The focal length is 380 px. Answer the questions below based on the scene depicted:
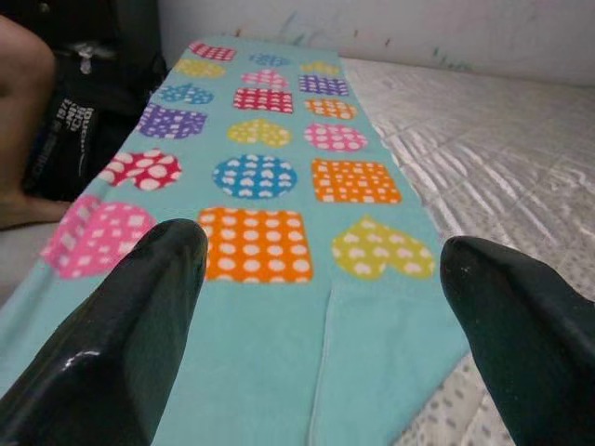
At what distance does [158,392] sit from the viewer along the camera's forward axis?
0.073 m

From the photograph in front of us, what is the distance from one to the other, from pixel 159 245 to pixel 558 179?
0.820 m

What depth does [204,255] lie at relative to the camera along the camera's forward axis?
0.106 m

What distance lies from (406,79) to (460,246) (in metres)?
1.213

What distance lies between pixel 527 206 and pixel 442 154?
0.188m

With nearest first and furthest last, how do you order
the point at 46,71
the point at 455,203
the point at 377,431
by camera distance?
the point at 377,431, the point at 455,203, the point at 46,71

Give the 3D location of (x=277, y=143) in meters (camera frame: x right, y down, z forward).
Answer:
(-0.041, -0.144, 0.680)

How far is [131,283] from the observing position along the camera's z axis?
6.8cm

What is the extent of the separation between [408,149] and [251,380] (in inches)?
22.30

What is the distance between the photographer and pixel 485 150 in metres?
0.778

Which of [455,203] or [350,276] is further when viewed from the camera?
[455,203]

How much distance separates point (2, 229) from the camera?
958 mm

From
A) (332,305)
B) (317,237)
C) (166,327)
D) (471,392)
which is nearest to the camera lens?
(166,327)

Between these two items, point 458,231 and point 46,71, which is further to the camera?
point 46,71

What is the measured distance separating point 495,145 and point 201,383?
77.6cm

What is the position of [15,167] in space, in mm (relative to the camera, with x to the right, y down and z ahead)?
(-659, -130, 869)

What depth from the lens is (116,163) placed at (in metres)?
0.549

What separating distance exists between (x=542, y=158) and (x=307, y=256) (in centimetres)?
63.6

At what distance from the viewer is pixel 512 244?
51.4 centimetres

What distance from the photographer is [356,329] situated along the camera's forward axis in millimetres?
359

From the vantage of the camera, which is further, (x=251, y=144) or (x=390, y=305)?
(x=251, y=144)

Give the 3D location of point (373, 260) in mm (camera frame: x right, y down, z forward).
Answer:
(87, 44, 446)

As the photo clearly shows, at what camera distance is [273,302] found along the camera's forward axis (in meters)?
0.374
